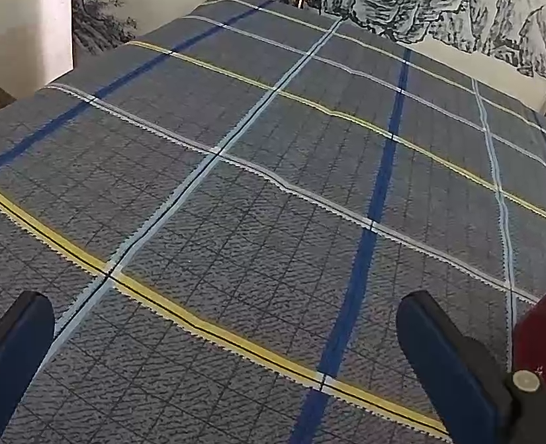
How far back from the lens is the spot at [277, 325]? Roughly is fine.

18cm

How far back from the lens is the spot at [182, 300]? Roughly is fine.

18cm

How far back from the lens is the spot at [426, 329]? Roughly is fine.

10cm

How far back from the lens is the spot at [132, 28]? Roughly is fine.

73cm

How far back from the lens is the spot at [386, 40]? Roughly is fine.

52cm

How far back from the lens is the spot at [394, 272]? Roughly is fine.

22cm

